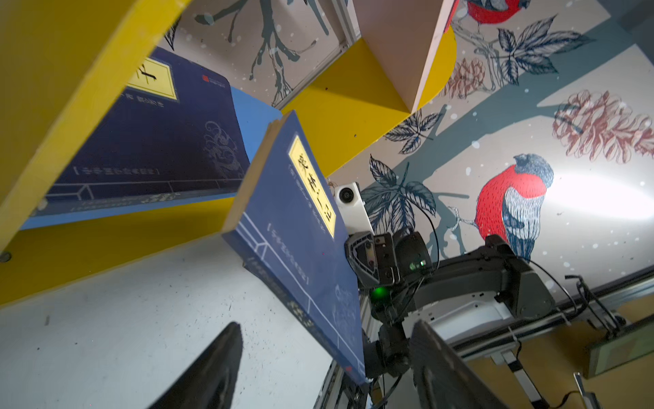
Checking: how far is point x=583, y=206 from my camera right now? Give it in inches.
I'd say 24.8 in.
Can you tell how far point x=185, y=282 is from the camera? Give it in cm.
The depth is 31.7 cm.
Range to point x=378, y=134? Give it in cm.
It's roughly 52.9 cm from the lens.
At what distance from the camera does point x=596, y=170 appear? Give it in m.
Maybe 0.612 m.
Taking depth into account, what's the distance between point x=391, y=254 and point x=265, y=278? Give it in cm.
It's about 23.8 cm.
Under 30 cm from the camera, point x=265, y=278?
Yes
